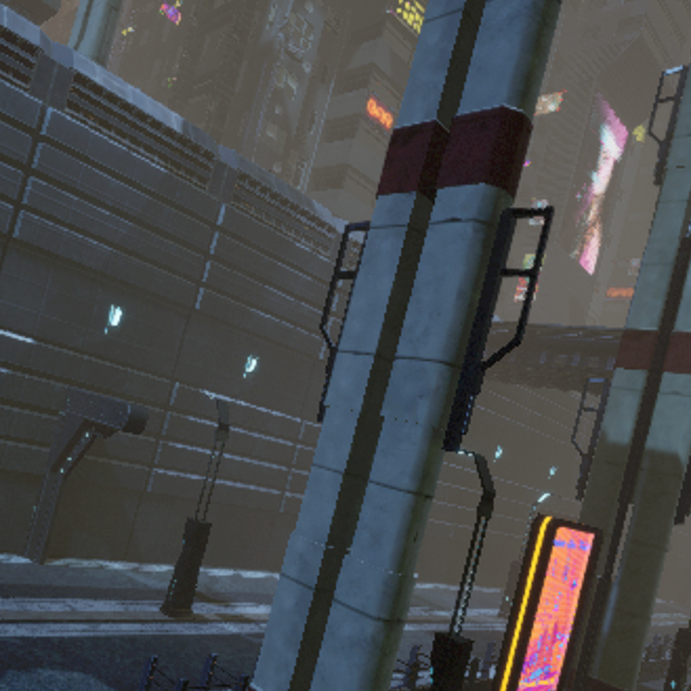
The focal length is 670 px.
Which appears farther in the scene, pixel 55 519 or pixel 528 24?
pixel 55 519

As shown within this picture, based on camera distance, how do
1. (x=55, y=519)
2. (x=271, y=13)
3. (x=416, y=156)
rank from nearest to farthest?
1. (x=416, y=156)
2. (x=55, y=519)
3. (x=271, y=13)

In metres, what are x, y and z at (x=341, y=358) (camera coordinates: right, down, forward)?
(-0.11, 0.24, 10.56)

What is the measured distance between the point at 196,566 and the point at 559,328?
713 inches

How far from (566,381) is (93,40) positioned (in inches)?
834

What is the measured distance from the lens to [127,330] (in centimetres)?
1980

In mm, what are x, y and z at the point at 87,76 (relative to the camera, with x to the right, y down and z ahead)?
(-7232, -7364, 18873)

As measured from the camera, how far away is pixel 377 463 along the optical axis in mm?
9587

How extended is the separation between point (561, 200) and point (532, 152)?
5266mm

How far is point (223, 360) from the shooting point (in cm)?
2255

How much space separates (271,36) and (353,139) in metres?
6.91

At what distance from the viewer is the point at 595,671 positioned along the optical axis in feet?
55.1

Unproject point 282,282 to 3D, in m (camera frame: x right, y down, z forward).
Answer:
(-2.32, -2.12, 23.99)

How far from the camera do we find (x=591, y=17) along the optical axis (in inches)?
2602

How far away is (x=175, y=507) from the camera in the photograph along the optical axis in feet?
70.3

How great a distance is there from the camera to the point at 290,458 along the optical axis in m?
24.9

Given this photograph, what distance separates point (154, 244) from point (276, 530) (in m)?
11.6

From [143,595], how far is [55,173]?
455 inches

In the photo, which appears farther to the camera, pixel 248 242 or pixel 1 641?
pixel 248 242

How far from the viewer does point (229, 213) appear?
22.1 meters

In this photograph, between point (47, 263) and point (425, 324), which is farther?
point (47, 263)

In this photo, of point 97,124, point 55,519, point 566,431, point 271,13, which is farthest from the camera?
point 566,431

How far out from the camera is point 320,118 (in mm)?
42140
